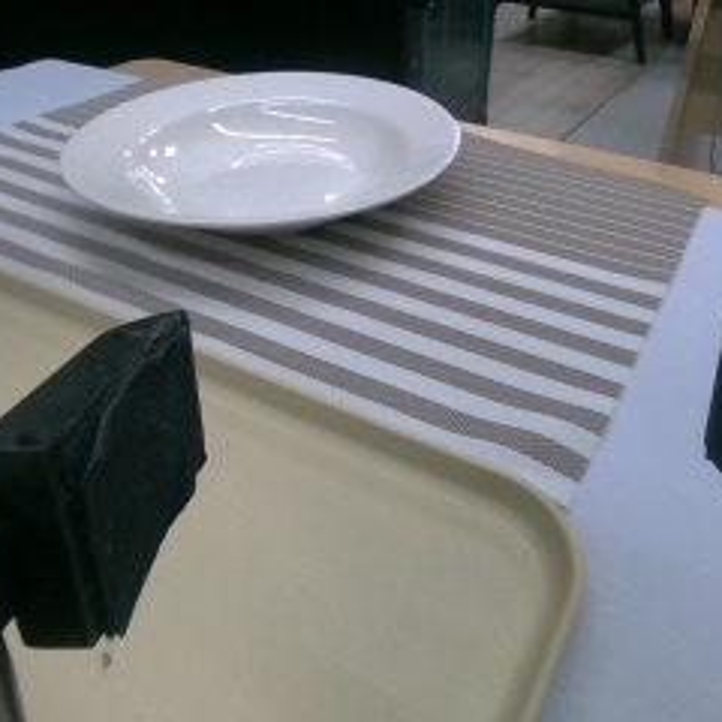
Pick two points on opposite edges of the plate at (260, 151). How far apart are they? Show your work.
Actual size ≈ 20.5 cm
Opposite edges: (64, 153), (455, 153)
Size in pixels = 455 - 64 = 391 px
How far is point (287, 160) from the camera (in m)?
0.399
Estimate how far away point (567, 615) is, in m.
0.168
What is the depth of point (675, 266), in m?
0.325
